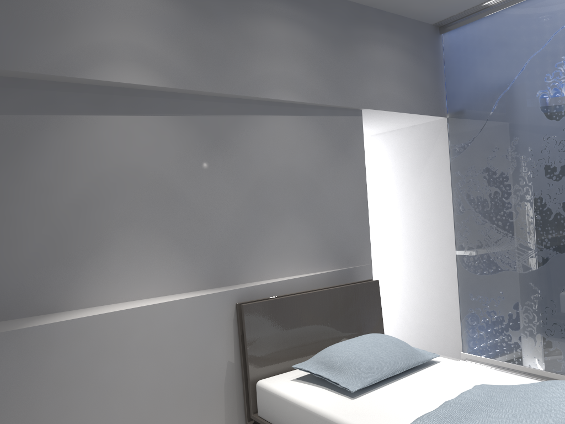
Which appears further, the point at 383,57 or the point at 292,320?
the point at 383,57

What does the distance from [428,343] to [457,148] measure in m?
1.71

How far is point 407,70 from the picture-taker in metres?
3.76

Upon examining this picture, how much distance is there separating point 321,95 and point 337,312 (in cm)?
140

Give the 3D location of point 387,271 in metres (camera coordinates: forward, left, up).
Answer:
(4.66, -1.00, -0.57)

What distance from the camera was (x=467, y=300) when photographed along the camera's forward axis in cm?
394

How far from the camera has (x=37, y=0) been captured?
7.28 feet

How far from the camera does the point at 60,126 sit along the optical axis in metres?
2.35

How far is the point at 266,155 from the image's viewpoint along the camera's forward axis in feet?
9.87

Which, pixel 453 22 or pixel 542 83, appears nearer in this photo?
pixel 542 83

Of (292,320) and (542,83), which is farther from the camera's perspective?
(542,83)

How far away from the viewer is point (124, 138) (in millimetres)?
2520

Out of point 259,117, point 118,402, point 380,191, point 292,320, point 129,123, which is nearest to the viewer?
point 118,402

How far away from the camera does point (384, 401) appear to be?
86.6 inches

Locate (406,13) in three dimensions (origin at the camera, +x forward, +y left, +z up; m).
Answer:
(3.71, -0.94, 1.50)

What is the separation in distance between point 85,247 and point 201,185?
70cm

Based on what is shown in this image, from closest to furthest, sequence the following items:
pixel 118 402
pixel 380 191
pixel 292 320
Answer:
pixel 118 402
pixel 292 320
pixel 380 191

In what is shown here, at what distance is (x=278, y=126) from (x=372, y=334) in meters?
1.37

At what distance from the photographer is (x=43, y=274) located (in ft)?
7.48

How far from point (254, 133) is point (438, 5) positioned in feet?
5.89

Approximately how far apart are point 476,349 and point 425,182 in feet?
4.68

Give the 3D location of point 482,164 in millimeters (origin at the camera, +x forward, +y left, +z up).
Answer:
(3763, -1538, 367)

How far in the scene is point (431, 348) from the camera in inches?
169
